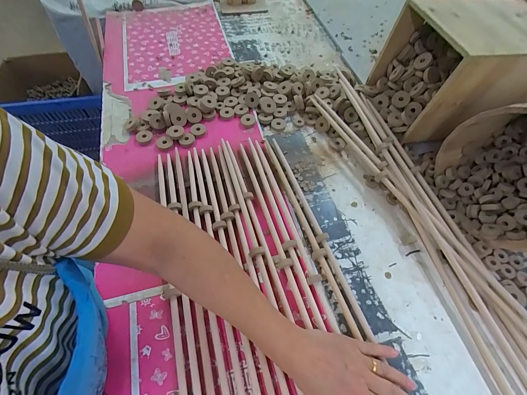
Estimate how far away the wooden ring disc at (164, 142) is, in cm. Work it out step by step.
Edges: (156, 142), (173, 142)
Physical span ≈ 3.8 cm
Span in the image = 173 - 156 = 17 px
Focal length ≈ 260 px
Distance = focal length * physical span / span in the image = 260 * 3.8 / 17 = 58.1 cm
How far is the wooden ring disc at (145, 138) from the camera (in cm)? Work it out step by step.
Edges: (135, 136), (153, 136)
Physical span ≈ 3.9 cm
Span in the image = 153 - 135 = 18 px
Distance = focal length * physical span / span in the image = 260 * 3.9 / 18 = 56.3 cm
